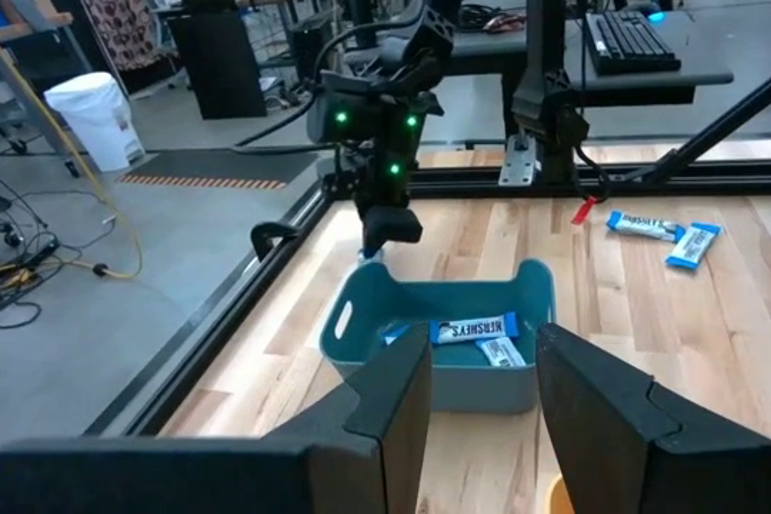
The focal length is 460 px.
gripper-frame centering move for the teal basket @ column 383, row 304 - 8 cm to the left, then 16 cm down
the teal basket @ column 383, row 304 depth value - 50 cm
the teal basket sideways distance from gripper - 8 cm to the left
